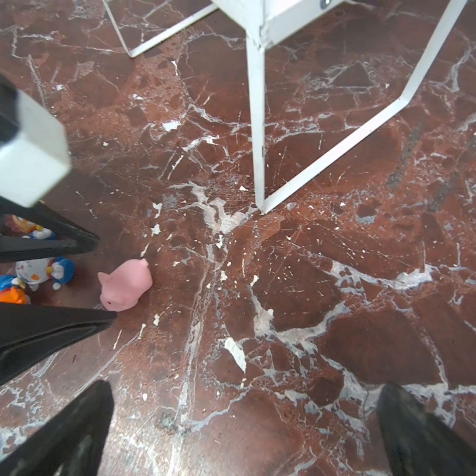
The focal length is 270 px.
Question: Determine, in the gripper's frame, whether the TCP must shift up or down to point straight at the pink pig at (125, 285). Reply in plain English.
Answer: In the gripper's frame, pointing straight at the pink pig at (125, 285) requires the gripper to move down.

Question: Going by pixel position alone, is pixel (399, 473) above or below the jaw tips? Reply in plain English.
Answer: Pixel (399, 473) appears below the jaw tips in the image.

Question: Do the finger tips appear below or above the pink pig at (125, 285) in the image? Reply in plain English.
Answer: In the image, the finger tips are below the pink pig at (125, 285).

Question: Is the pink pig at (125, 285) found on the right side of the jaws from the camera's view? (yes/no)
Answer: no

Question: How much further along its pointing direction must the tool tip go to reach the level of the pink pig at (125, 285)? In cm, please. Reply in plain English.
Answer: The pink pig at (125, 285) lies ahead of the gripper tips, along the gripper axis, by 13.2 centimeters.

